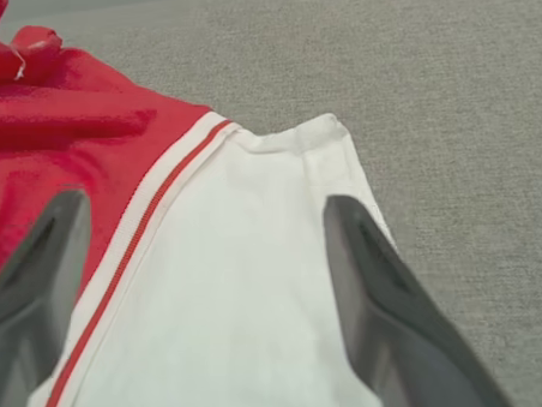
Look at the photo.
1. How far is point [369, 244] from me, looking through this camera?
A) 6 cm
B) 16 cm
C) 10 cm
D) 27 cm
C
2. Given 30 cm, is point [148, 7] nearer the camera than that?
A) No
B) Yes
A
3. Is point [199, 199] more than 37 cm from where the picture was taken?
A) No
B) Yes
A
